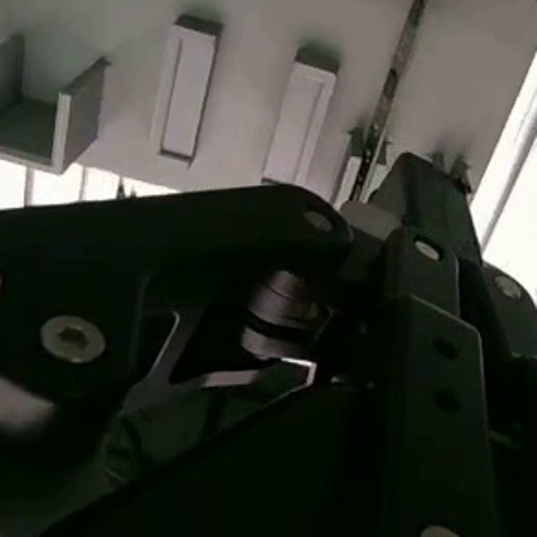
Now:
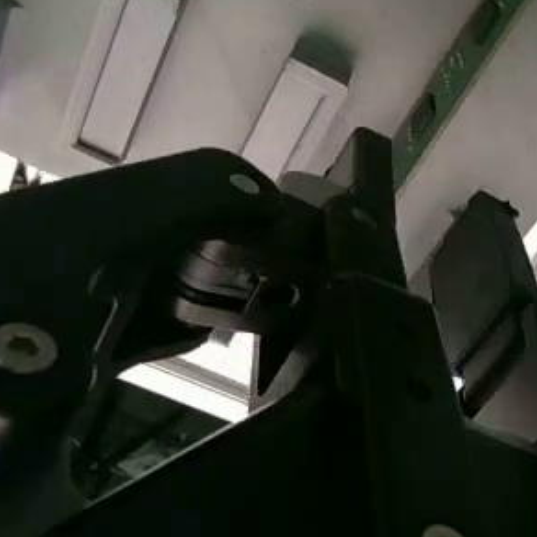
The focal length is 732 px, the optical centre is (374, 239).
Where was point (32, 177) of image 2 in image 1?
[129, 190]
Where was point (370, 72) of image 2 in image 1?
[351, 61]
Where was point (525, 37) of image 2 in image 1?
[450, 18]
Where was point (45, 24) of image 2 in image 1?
[128, 74]
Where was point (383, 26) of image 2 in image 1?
[352, 30]
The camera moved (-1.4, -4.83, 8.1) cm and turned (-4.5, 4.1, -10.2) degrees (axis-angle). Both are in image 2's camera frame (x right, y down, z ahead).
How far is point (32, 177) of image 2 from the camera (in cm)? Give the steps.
Match in image 1: (129, 190)
Lens distortion: small
Without the rotation = (129, 190) rotated by (4.5, -4.1, 10.2) degrees = (85, 81)
Parallax in y = 81 - 177 = -96 px
Pixels from centre = 81 - 239 = -158 px
Depth = (focal length · move down - pixels from centre · move ahead) / parallax = (732 · (-4.83) - (-158) · 8.1) / (-96) = (-3535.56 - (-1279.8)) / (-96) = -2255.76 / (-96) = 23.5 cm
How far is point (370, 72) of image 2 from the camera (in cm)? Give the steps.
Match in image 1: (351, 61)
Lens distortion: small
Without the rotation = (351, 61) rotated by (4.5, -4.1, 10.2) degrees = (335, -8)
Parallax in y = -8 - 72 = -80 px
Pixels from centre = -8 - 239 = -247 px
Depth = (focal length · move down - pixels from centre · move ahead) / parallax = (732 · (-4.83) - (-247) · 8.1) / (-80) = (-3535.56 - (-2000.7)) / (-80) = -1534.86 / (-80) = 19.2 cm
